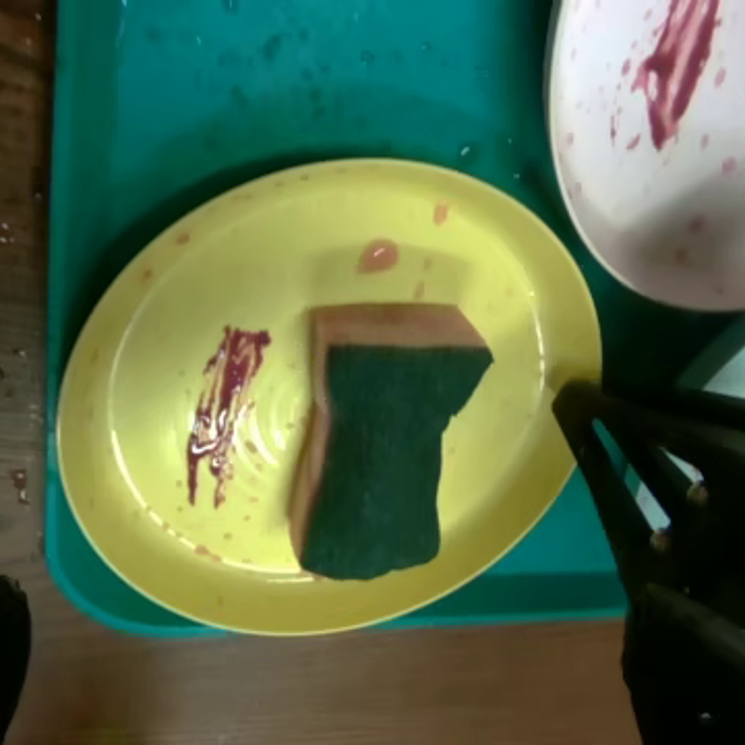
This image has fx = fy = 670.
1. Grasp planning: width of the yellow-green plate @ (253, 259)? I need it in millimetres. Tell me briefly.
The yellow-green plate @ (253, 259) measures 182 mm across.
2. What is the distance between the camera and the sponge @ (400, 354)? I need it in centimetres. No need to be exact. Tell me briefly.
The camera sees the sponge @ (400, 354) at a depth of 21 cm.
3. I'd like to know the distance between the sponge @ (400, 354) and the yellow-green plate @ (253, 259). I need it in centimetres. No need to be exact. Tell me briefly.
As the crow flies, the sponge @ (400, 354) to the yellow-green plate @ (253, 259) is 5 cm.
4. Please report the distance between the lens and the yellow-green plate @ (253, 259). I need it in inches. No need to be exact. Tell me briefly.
Looking through the camera, the yellow-green plate @ (253, 259) is about 8 in away.
